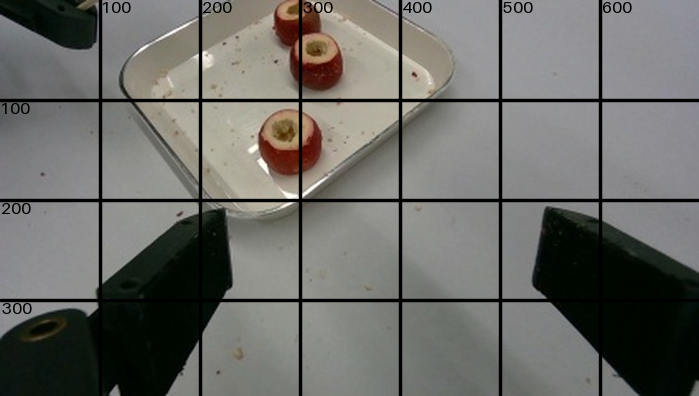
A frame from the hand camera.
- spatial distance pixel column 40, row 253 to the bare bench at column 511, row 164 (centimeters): 23
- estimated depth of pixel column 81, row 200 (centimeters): 18
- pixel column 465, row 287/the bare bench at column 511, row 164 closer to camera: pixel column 465, row 287
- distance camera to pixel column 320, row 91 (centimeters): 21
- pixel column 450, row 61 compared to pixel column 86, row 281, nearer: pixel column 86, row 281
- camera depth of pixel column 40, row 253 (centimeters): 17
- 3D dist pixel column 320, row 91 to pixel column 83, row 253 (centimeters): 15
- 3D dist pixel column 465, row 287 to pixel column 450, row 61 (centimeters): 12
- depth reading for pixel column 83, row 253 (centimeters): 17
